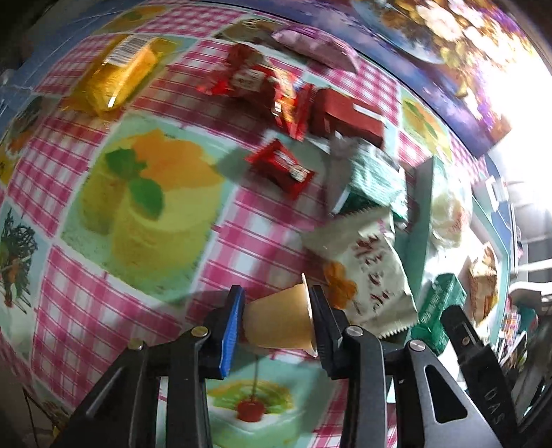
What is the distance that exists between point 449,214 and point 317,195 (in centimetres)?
11.7

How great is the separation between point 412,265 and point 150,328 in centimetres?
19.8

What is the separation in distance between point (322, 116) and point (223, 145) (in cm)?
7.7

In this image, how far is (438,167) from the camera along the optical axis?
16.1cm

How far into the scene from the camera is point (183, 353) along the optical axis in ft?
0.197

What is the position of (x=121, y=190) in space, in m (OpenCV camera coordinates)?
(-0.106, -0.025, 0.119)

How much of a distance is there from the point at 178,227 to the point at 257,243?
5.1cm

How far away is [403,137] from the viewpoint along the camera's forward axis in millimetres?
203

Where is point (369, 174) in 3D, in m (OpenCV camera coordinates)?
(0.065, -0.035, 0.138)

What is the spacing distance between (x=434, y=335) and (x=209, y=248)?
193 mm

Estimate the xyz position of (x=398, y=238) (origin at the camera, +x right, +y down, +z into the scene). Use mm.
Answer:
(108, 11, 167)

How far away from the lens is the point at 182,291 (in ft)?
0.385

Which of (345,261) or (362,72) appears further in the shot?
(362,72)

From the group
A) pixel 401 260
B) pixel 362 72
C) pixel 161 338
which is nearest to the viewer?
pixel 161 338

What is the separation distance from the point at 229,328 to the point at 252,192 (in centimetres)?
9.0

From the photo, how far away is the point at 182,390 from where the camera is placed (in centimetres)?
4.4

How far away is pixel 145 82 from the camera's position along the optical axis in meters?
0.140

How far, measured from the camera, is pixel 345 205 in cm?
14.1

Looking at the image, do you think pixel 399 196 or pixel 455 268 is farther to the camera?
pixel 455 268

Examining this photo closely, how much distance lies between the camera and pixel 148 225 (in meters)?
0.120

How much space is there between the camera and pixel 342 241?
0.130 meters

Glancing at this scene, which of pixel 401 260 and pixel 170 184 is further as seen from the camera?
pixel 401 260

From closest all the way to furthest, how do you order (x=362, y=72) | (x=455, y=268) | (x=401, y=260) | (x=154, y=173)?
(x=154, y=173)
(x=401, y=260)
(x=455, y=268)
(x=362, y=72)
